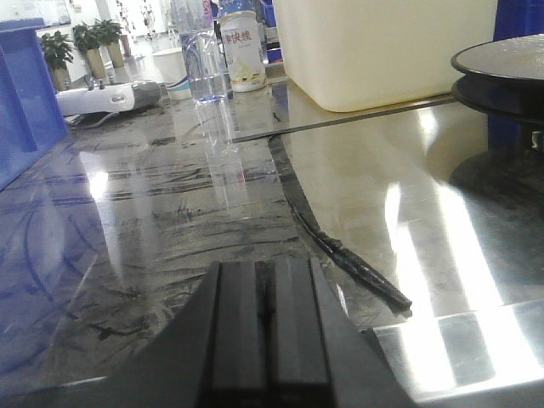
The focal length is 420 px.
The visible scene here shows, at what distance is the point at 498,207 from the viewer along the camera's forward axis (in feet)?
0.945

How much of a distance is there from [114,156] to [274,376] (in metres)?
0.494

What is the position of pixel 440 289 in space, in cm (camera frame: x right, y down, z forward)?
(9.5, 5.6, 22.6)

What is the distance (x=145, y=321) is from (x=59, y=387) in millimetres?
51

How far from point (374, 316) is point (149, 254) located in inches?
6.46

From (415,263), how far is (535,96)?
14.7 cm

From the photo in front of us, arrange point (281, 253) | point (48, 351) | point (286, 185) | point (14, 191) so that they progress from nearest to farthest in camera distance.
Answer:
point (48, 351), point (281, 253), point (286, 185), point (14, 191)

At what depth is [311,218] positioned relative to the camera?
1.027 ft

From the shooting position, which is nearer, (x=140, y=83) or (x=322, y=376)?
(x=322, y=376)

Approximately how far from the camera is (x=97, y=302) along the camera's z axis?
260mm

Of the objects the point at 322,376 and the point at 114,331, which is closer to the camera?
the point at 322,376

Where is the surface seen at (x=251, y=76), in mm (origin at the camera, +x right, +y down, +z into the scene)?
(-21, -195, 748)

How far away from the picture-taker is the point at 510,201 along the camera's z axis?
0.294 metres

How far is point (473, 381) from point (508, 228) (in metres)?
0.127

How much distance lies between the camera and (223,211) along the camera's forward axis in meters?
0.345

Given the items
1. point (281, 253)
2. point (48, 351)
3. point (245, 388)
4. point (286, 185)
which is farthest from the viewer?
point (286, 185)

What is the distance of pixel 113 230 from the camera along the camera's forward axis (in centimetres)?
34.3

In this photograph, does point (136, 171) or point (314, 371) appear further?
point (136, 171)

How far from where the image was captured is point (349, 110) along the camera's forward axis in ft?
1.757

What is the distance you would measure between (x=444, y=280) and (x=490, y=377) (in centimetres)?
6.4

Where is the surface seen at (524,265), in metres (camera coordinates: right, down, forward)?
(0.144, 0.044, 0.232)

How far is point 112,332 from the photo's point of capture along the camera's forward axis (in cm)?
23.3

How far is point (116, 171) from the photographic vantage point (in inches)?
18.72
